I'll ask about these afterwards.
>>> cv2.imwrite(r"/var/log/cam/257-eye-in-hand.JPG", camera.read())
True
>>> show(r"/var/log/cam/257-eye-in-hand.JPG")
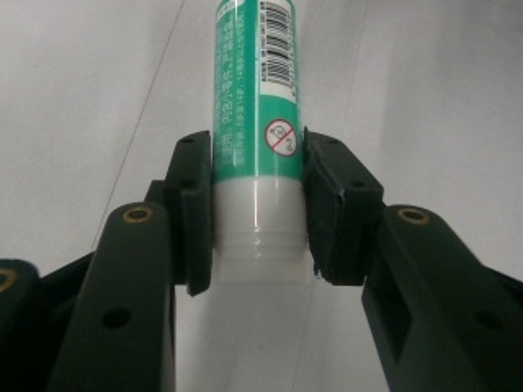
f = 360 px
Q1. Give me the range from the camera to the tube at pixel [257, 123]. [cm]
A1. 8.6 cm

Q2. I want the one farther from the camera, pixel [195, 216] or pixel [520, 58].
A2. Pixel [520, 58]

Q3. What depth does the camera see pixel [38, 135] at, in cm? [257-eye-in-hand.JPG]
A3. 14.7 cm

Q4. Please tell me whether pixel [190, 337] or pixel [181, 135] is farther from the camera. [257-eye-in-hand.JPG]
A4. Pixel [181, 135]

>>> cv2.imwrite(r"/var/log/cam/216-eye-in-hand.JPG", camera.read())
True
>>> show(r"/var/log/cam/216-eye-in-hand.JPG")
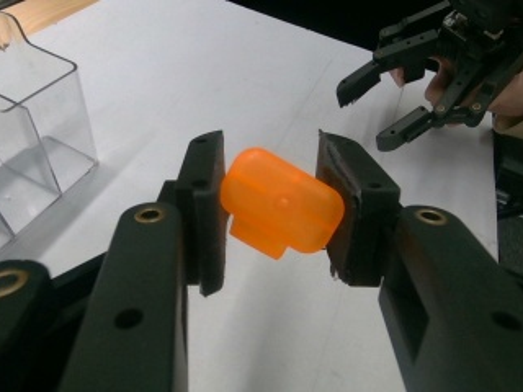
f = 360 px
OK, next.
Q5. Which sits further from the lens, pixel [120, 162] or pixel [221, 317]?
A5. Pixel [120, 162]

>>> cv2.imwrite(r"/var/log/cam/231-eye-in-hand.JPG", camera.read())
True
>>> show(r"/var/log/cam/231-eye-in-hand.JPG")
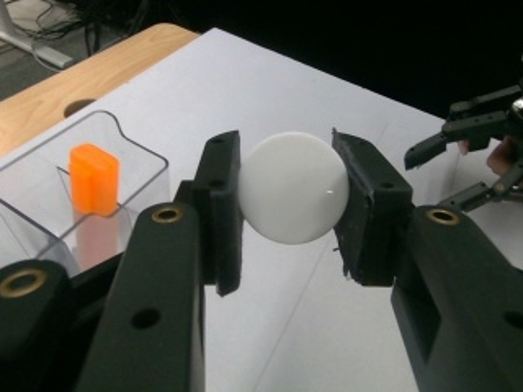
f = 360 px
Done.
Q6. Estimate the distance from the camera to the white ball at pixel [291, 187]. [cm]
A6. 9.2 cm

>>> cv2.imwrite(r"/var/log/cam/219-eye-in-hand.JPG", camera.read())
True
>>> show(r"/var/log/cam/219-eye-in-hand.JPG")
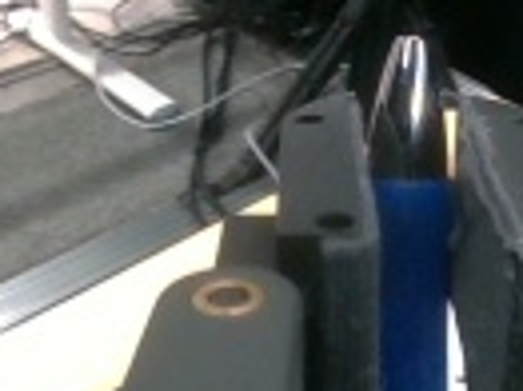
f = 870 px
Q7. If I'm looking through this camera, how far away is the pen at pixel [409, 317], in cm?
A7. 10.7 cm

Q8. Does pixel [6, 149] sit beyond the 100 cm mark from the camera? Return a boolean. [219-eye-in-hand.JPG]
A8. True

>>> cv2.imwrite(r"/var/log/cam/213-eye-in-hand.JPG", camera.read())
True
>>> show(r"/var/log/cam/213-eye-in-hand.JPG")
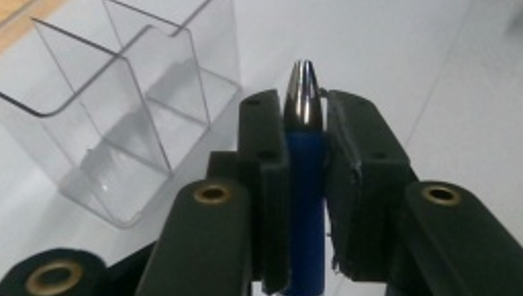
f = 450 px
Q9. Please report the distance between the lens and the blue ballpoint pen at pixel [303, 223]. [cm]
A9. 10.6 cm

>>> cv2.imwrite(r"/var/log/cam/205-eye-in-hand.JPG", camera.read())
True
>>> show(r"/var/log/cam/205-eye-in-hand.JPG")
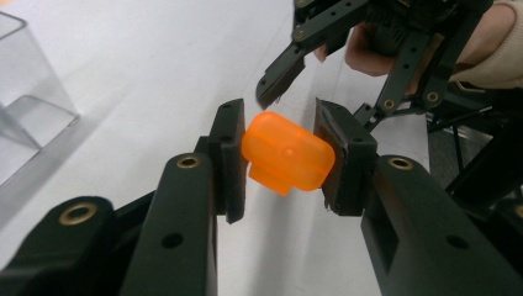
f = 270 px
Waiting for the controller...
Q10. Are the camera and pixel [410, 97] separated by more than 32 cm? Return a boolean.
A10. False

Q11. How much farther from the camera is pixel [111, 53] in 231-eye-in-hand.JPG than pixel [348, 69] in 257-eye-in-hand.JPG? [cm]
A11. 32.8 cm

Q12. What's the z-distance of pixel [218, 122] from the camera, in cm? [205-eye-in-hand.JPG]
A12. 8.6 cm

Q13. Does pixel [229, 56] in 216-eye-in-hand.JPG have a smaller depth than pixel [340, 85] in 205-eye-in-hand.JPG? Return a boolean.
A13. False

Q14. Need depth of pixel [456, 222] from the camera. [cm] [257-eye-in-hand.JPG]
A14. 17.0 cm

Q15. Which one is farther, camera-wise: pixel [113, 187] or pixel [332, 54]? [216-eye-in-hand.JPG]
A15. Pixel [332, 54]

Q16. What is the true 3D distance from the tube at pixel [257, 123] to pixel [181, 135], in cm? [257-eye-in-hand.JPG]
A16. 8.0 cm

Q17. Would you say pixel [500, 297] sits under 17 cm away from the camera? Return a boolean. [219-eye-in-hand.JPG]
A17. True

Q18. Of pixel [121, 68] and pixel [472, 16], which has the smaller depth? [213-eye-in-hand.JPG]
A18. Pixel [121, 68]

